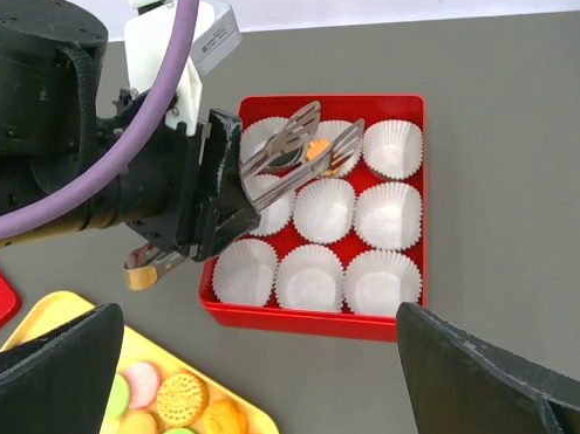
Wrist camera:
If the photo were flipped vertically, which side would the tray at (56, 309) be on, left or right? Left
Taking max over x of the image's centre point and the orange cookie at (182, 400), which would be picked, the centre or the object? The centre
